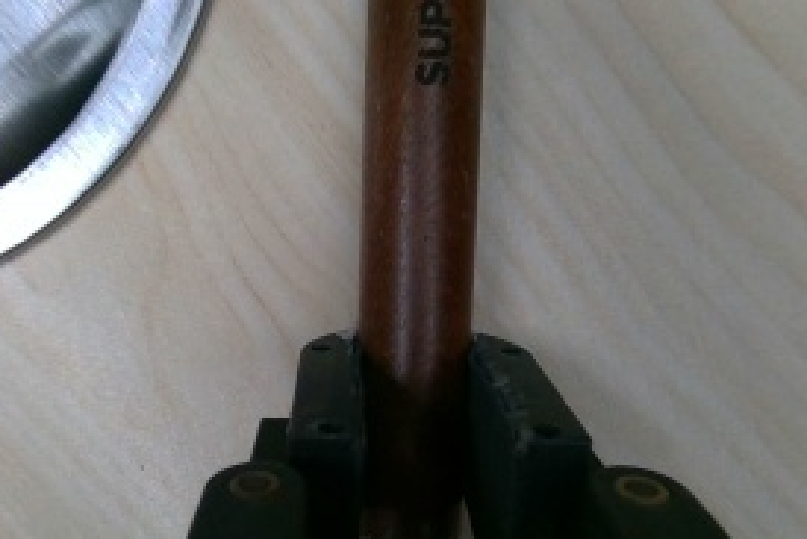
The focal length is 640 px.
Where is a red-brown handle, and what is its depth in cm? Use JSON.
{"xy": [428, 16], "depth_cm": 7.7}
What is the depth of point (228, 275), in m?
0.110
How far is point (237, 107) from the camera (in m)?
0.109
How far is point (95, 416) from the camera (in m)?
0.112
